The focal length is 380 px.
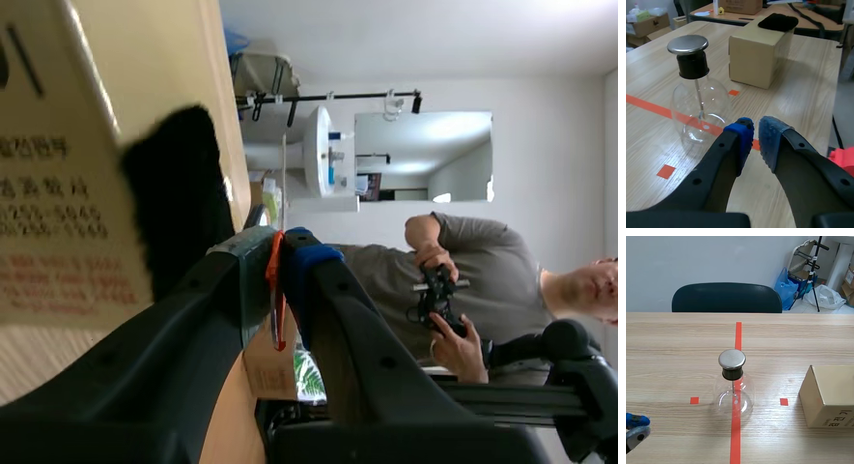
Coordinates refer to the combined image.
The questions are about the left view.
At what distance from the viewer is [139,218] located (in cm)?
14.1

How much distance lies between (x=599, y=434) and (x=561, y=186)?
6.996ft

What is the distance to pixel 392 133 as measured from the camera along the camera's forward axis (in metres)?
2.73

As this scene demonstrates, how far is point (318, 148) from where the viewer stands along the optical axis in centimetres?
222.4

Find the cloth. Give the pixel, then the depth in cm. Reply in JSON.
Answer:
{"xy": [179, 203], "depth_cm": 15.7}

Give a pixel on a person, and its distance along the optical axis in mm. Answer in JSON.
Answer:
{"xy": [464, 279], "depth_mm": 993}

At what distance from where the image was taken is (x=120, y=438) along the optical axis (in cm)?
4.2

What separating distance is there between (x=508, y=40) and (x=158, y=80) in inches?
90.21

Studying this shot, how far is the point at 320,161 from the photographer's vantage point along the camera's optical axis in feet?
7.53

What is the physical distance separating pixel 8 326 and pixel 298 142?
2.25m

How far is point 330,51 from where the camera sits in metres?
2.08

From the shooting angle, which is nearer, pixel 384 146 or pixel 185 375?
pixel 185 375

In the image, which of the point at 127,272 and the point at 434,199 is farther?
the point at 434,199

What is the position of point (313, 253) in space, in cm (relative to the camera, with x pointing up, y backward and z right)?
(-0.6, -9.6, 0.0)

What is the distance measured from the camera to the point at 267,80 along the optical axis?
221.9 cm

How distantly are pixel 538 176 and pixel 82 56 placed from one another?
2.75m

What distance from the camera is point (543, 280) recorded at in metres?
1.00

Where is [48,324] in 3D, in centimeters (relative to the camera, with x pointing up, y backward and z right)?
(-4.7, -18.6, -13.3)

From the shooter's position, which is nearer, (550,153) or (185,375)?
(185,375)
